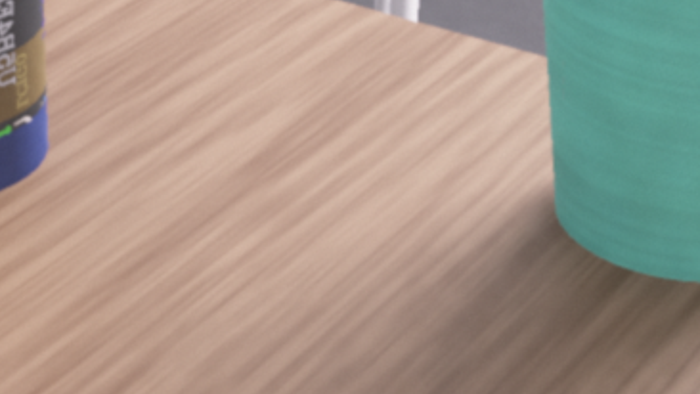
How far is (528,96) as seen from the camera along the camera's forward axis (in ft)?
1.962

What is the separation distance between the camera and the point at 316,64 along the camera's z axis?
0.611 metres

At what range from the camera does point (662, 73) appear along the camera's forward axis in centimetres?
48.7

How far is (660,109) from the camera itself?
49.2 centimetres

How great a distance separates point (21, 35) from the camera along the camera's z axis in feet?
1.739

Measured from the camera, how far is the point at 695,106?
489mm

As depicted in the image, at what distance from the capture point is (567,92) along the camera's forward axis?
1.679 feet

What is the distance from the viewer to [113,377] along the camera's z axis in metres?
0.474
